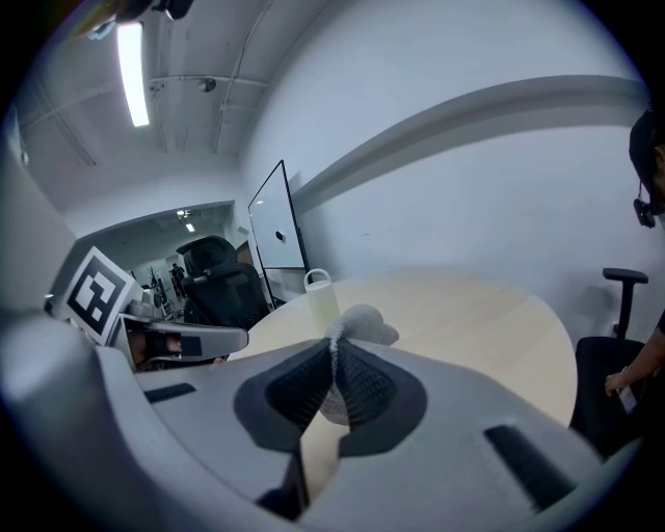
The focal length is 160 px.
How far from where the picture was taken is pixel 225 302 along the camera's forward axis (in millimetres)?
699

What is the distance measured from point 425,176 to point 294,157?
3.466 ft

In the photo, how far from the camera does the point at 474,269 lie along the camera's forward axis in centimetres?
58.9

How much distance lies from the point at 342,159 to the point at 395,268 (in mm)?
747

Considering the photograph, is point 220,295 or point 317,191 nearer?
point 220,295

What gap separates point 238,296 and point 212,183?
295.9 centimetres

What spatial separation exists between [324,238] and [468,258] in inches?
42.49

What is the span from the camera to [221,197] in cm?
245.5

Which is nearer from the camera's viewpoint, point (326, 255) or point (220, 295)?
point (220, 295)

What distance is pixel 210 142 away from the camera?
212.1 cm

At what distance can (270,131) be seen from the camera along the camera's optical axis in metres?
1.364

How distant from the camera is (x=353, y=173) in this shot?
0.958 m

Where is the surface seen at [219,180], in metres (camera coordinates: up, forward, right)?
(1.584, 2.399, -2.182)

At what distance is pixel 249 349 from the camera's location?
0.407m

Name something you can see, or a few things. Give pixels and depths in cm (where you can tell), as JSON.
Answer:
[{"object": "cloth", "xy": [358, 326]}, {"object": "drink container", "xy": [319, 297], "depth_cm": 31.6}]

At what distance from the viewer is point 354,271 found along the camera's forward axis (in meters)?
1.227

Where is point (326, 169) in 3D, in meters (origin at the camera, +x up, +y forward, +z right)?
(0.628, 0.963, -0.048)

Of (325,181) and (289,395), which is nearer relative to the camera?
(289,395)
